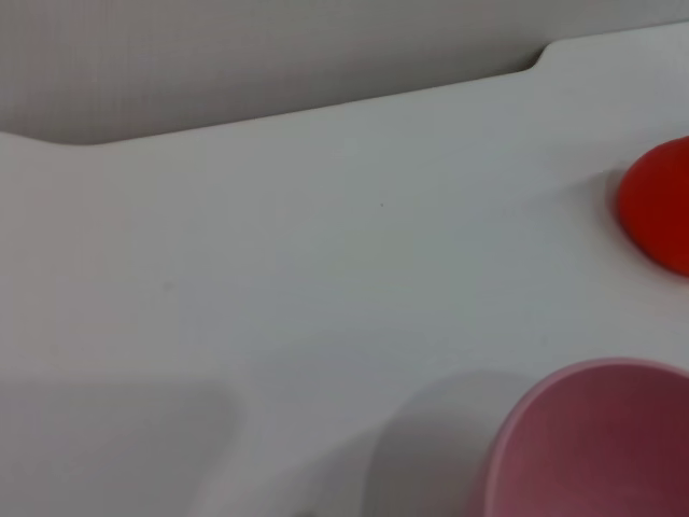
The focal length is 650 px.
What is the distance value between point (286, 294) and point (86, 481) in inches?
4.43

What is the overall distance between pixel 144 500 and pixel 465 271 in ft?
0.61

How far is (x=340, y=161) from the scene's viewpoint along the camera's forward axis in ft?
1.19

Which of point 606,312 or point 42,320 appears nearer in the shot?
point 42,320

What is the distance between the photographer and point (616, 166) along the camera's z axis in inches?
16.83

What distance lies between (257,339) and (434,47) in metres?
0.25

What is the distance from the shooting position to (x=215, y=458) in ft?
0.81

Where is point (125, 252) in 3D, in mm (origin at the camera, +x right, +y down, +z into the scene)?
(-93, -4, 290)

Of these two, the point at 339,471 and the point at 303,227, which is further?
the point at 303,227

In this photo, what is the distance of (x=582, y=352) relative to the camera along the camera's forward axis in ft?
1.07

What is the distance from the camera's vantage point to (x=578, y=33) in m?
0.51

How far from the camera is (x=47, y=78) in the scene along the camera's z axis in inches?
12.16

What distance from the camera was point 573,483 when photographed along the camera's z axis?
261mm

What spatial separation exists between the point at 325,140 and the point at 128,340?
164mm

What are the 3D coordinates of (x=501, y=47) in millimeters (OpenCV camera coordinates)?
(117, -153, 475)

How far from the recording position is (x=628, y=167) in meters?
0.43

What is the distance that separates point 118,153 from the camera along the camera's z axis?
0.32 metres

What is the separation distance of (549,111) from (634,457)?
0.26 meters

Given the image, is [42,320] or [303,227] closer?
[42,320]

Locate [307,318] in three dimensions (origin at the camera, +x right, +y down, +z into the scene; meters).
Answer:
(-0.014, 0.026, 0.294)
